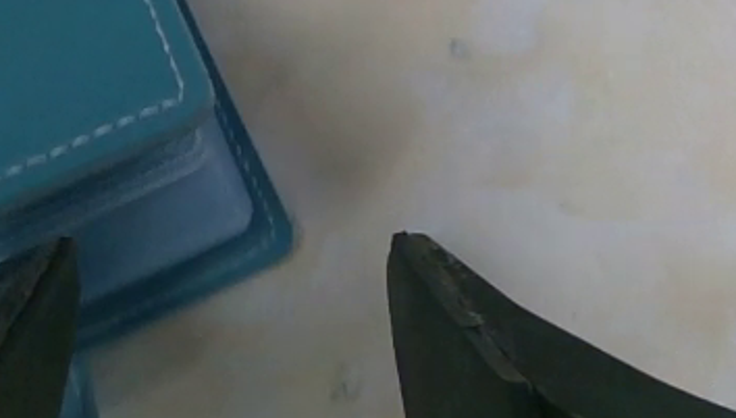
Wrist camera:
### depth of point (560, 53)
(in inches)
Roughly 6.5 in

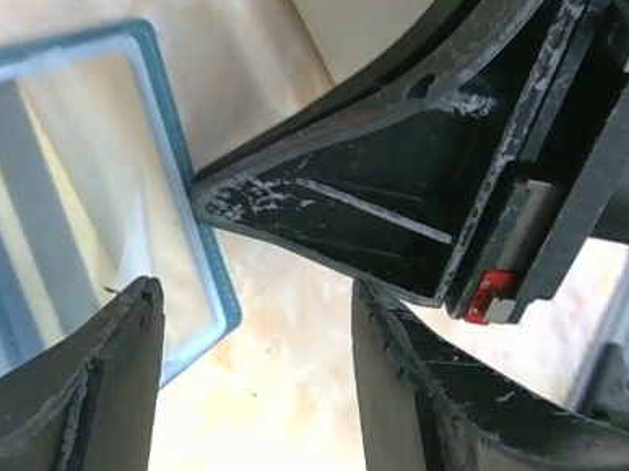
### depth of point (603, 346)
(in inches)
Roughly 23.2 in

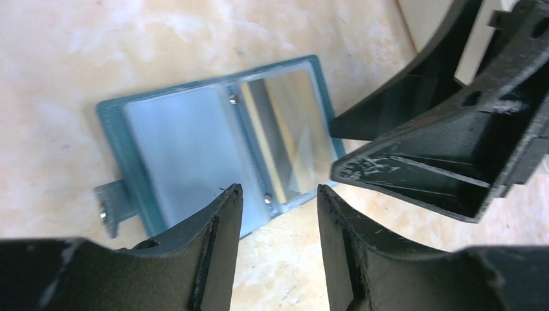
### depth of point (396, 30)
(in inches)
Roughly 10.9 in

